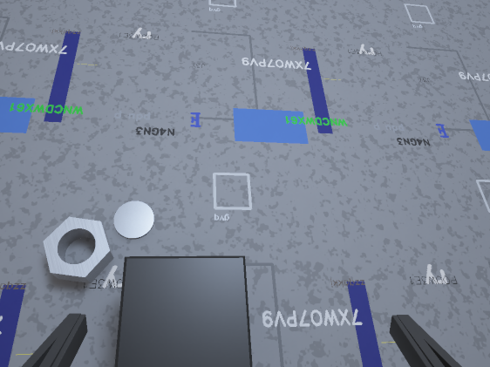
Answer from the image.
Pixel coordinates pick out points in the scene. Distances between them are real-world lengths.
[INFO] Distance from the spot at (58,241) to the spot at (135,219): 46 mm
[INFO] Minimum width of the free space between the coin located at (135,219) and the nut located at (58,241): 6 mm
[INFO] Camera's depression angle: 62 deg
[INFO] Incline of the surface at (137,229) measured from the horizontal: 0 deg
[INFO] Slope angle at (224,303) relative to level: 0 deg
